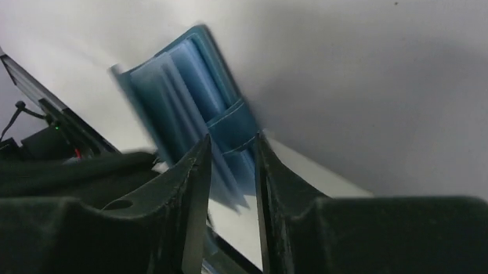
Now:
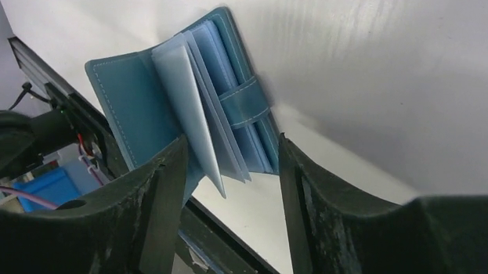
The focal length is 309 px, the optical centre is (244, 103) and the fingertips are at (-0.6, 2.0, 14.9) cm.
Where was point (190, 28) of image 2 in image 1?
[168, 49]
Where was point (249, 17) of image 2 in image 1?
[229, 36]
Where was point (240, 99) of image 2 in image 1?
[230, 123]
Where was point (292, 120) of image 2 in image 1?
[284, 144]
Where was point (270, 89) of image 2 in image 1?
[259, 113]
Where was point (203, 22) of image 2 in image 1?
[181, 42]
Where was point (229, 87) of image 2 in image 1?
[217, 111]
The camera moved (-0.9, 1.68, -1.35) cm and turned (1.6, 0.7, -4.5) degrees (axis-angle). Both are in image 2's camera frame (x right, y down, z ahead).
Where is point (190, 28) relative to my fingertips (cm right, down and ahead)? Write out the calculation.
Same point in image 1: (168, 49)
Lens distortion: small
Corrected for the turn = (168, 49) rotated by (-1.6, -0.7, 4.5) degrees = (168, 52)
Parallax in y = 52 - 28 = 24 px
Pixels from centre = 52 - 103 = -51 px
Depth = (focal length × move down - pixels from centre × move ahead) / parallax = (309 × 1.68 - (-51) × (-1.35)) / 24 = (519.12 - 68.85) / 24 = 450.27 / 24 = 18.8 cm
Right of the camera = (x - centre x) × depth / focal length = (190 - 244) × 18.8 / 309 = -3.3 cm
Down from the camera = (y - centre y) × depth / focal length = (28 - 103) × 18.8 / 309 = -4.6 cm
Offset = (right, down, depth) - fingertips = (-3.3, -4.6, 18.8) - (-0.6, 2.0, 14.9) = (-2.7, -6.6, 3.9) cm
Between the fingers? no
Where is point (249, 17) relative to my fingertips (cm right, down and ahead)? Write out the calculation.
Same point in image 1: (229, 36)
Lens distortion: small
Corrected for the turn = (229, 36) rotated by (-1.6, -0.7, 4.5) degrees = (230, 44)
Parallax in y = 44 - 17 = 27 px
Pixels from centre = 44 - 103 = -59 px
Depth = (focal length × move down - pixels from centre × move ahead) / parallax = (309 × 1.68 - (-59) × (-1.35)) / 27 = (519.12 - 79.65) / 27 = 439.47 / 27 = 16.3 cm
Right of the camera = (x - centre x) × depth / focal length = (249 - 244) × 16.3 / 309 = 0.3 cm
Down from the camera = (y - centre y) × depth / focal length = (17 - 103) × 16.3 / 309 = -4.5 cm
Offset = (right, down, depth) - fingertips = (0.3, -4.5, 16.3) - (-0.6, 2.0, 14.9) = (0.9, -6.5, 1.4) cm
Between the fingers? no
